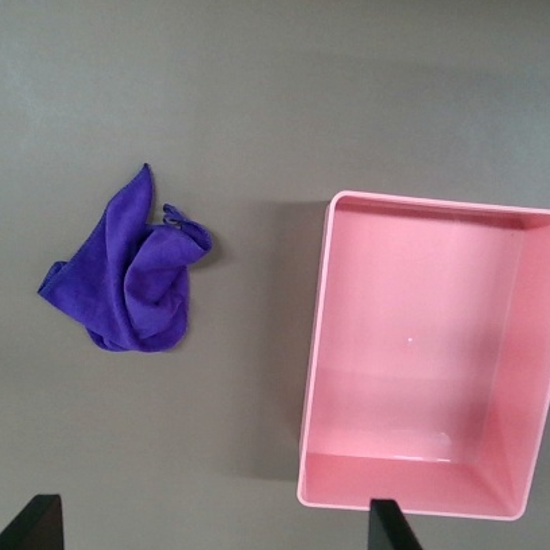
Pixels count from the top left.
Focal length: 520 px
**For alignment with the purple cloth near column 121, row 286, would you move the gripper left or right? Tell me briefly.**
Easy: left.

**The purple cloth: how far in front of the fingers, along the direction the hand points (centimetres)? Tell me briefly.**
That'd be 40.3 cm.

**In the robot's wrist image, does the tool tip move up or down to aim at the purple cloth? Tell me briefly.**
Up, in the camera frame.

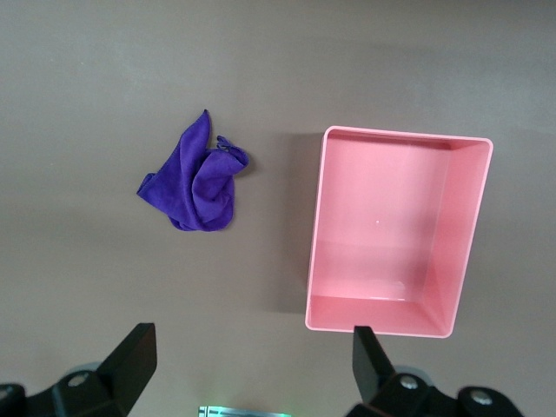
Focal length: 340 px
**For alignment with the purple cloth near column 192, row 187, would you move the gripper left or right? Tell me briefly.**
Easy: left.

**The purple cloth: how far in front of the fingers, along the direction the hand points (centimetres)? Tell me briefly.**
That'd be 38.4 cm.

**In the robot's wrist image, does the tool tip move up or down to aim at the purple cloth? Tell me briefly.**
Up, in the camera frame.

